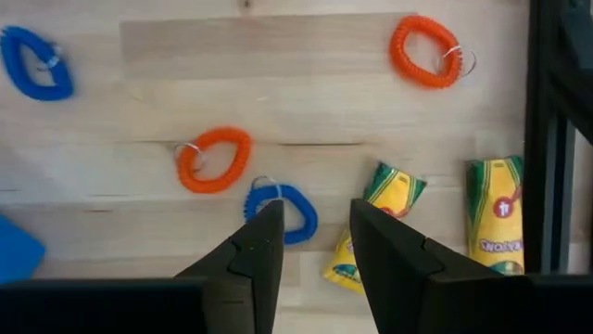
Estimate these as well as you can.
To protect a centred gripper from the yellow crayon pack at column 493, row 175, on which side should a bumper pad go, right or left?
1) right 2) left
Answer:
1) right
If I crop the image to keep only what lies right of the gripper, will the yellow crayon pack still be in the crop?
1) yes 2) no
Answer:
1) yes
